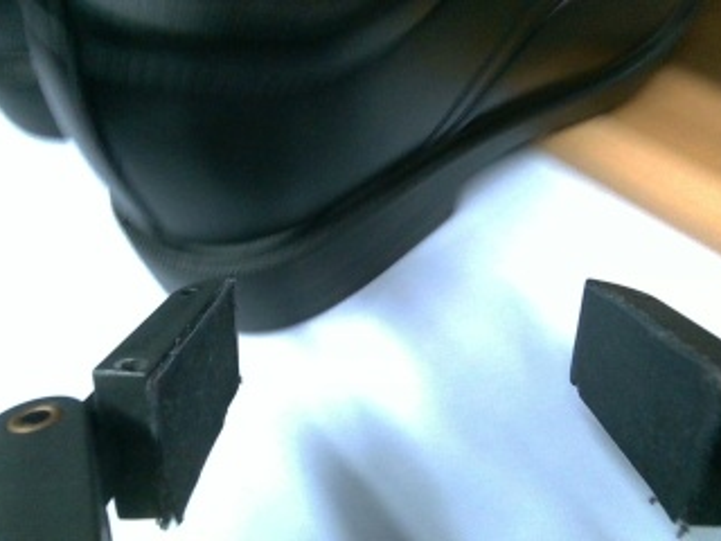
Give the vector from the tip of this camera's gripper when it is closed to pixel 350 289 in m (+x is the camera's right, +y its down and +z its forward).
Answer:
(-0.011, 0.000, 0.042)

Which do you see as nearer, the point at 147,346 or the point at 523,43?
the point at 147,346

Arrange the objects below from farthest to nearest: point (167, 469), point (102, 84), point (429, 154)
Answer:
point (429, 154) > point (102, 84) > point (167, 469)

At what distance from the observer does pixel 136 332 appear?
0.073 metres

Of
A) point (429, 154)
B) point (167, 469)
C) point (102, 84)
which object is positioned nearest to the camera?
point (167, 469)

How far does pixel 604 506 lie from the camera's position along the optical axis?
12.0cm

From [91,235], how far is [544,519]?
172 mm

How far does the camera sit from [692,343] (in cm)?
7.1

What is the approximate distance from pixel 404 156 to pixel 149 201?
0.067 m

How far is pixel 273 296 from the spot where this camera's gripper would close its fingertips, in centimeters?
3.8

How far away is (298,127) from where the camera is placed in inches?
4.50

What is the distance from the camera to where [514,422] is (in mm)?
131

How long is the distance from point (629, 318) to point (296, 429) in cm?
9.0

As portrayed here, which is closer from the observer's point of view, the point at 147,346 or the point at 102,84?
the point at 147,346

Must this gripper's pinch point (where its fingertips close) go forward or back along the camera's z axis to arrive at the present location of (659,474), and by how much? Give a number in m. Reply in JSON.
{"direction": "back", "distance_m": 0.037}

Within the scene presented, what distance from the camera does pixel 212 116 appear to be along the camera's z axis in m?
0.105

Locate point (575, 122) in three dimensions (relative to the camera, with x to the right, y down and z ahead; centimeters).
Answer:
(7.8, -5.4, 17.8)

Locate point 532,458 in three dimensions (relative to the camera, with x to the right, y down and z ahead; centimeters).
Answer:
(4.5, 4.9, 12.7)

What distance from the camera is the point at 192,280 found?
12.8 centimetres

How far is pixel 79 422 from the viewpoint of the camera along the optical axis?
0.060m

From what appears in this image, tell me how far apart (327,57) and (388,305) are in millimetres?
76

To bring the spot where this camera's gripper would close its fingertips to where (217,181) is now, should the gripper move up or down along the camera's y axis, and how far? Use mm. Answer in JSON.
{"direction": "up", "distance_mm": 28}

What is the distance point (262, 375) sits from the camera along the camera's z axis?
0.476ft

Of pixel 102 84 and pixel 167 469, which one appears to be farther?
pixel 102 84

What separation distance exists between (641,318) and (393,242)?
8.4 cm

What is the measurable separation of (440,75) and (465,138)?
2.5 cm

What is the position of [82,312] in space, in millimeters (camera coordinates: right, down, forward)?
(-93, 14, 162)
